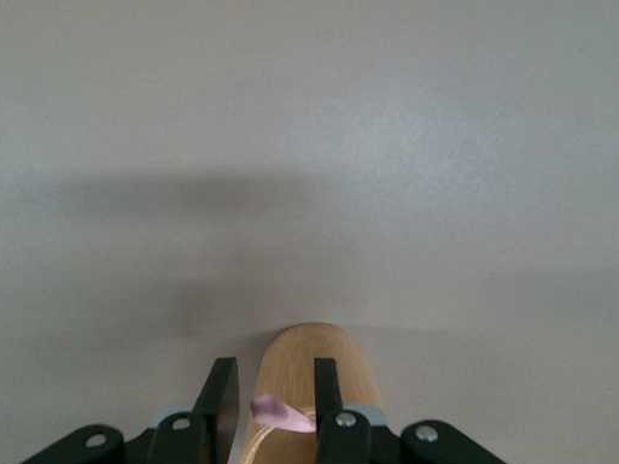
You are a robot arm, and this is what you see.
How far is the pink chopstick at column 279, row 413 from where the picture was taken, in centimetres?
Approx. 22.2cm.

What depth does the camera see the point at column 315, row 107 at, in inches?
Approx. 12.6in.

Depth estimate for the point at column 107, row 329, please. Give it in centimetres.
Approx. 34.2cm.

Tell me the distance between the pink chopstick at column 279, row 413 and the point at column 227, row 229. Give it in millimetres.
Approx. 148mm.

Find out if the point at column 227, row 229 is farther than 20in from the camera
Nope.

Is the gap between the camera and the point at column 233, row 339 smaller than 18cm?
Nope.

